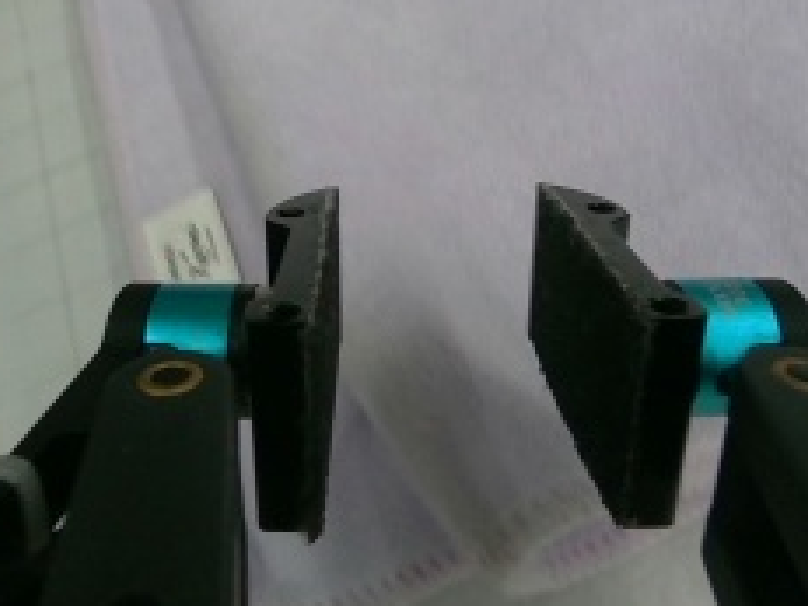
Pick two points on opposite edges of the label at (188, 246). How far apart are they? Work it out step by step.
True span ≈ 1.9 cm
Endpoints: (149, 259), (225, 234)
Apparent span = √((225 − 149)² + (259 − 234)²) = 80 px
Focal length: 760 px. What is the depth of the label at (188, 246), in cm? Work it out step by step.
Depth = focal length × true span ÷ apparent span = 760 × 1.9 ÷ 80 = 18.1 cm
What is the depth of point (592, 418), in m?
0.089
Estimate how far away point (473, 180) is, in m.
0.177
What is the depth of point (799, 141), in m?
0.164
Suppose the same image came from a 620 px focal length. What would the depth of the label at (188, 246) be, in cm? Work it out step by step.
Depth = focal length × true span ÷ apparent span = 620 × 1.9 ÷ 80 = 14.7 cm
